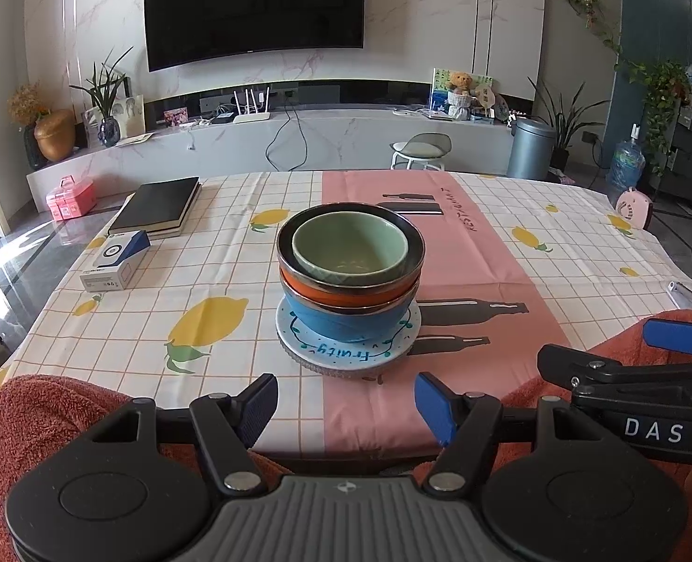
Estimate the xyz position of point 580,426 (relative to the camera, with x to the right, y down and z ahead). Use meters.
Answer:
(0.063, 0.038, 0.072)

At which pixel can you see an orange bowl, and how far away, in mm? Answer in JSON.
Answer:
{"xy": [339, 297], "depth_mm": 257}

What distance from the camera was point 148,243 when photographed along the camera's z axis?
49.8 centimetres

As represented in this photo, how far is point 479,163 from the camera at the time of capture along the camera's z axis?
6.086ft

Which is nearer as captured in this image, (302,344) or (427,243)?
(302,344)

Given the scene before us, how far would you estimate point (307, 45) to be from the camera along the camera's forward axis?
1.524m

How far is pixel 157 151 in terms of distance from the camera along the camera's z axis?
163.8cm

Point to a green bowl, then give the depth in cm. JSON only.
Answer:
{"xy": [349, 246], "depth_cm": 32.1}

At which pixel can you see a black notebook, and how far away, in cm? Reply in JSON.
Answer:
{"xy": [158, 211], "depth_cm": 54.8}

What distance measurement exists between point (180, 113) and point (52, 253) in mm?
1084

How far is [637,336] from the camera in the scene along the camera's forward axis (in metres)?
0.219

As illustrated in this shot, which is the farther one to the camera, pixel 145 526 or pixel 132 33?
pixel 132 33

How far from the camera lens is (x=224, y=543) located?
40 mm

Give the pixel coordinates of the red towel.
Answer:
(50, 418)

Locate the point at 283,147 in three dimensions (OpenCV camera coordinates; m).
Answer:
(-0.329, -0.712, 1.735)

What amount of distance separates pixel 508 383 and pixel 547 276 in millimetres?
226

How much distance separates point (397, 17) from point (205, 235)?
178.9 centimetres

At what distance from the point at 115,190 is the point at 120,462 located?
2.213m

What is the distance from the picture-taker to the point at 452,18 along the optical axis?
151.6 cm

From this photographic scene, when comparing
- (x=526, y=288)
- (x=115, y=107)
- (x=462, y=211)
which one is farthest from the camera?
(x=115, y=107)

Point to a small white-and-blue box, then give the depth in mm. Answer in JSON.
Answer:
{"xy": [115, 261], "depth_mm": 419}

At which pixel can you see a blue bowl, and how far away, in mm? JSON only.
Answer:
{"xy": [349, 322], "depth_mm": 270}

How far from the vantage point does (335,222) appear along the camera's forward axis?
0.320m
